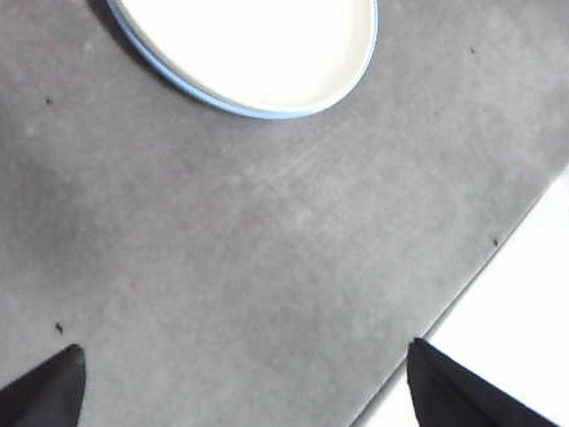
How far must I push the gripper forward so the fingertips line up with the white plate seen at (233, 0) (centimeters)? Digits only. 31.2
Which side would I find the white plate seen at (233, 0) on relative to my fingers, left or right? left
